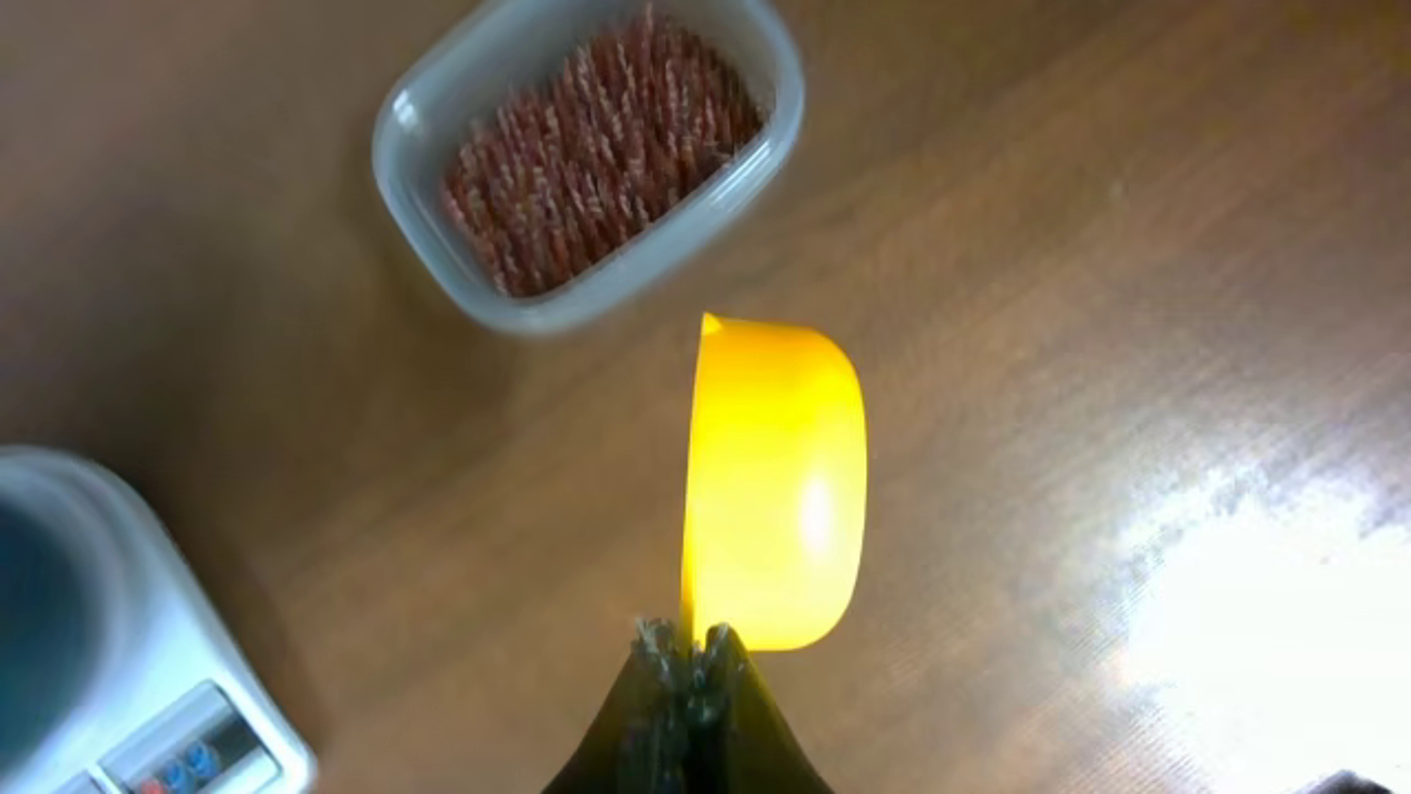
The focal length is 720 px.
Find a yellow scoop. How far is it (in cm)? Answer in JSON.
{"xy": [777, 477], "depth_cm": 10.9}
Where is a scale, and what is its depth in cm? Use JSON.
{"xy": [139, 713], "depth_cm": 32.5}
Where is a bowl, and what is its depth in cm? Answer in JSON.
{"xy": [501, 51], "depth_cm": 28.4}
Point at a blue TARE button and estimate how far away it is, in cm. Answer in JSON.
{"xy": [203, 762], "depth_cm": 32.3}
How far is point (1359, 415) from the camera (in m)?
0.30
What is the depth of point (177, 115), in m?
0.38
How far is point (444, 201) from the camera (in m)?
0.30
